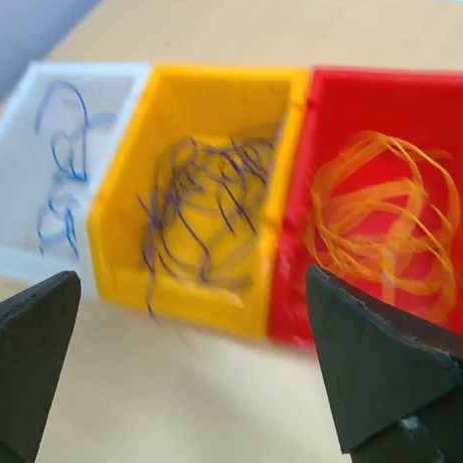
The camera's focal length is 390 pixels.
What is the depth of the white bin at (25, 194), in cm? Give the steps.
Actual size ≈ 18.5 cm
Edges: (17, 278), (69, 63)
Size in pixels = √((69 - 17)² + (278 - 63)²) = 221 px
Depth = focal length × actual size / size in pixels = 390 × 18.5 / 221 = 32.6 cm
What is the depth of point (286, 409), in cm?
25.0
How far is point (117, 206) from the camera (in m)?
0.28
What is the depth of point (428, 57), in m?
0.35
